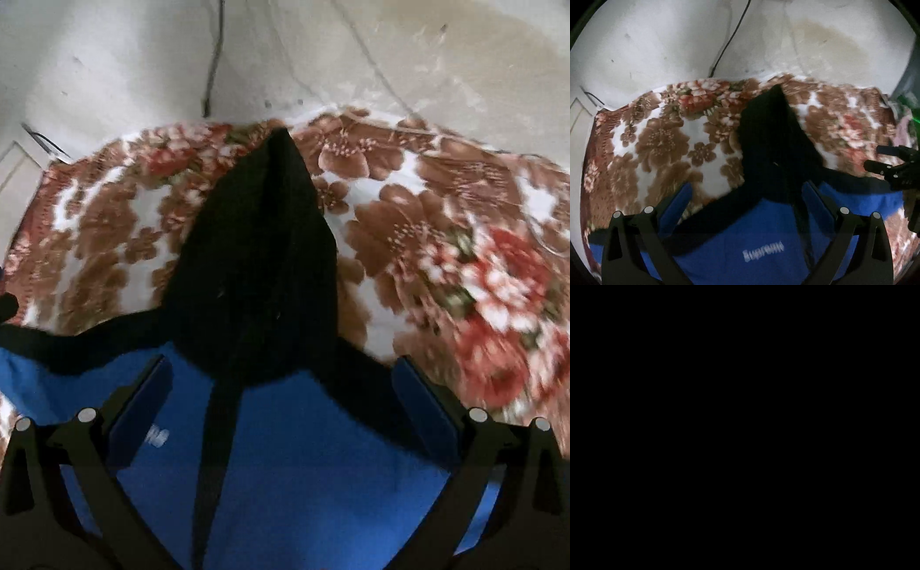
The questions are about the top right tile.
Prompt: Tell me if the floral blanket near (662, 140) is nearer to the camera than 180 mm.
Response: no

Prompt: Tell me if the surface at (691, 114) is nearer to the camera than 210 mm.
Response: no

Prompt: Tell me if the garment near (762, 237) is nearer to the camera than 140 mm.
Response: no

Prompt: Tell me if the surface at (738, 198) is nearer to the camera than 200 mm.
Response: no

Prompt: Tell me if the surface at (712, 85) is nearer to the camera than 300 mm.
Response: no

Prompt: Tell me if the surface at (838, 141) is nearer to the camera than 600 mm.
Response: yes

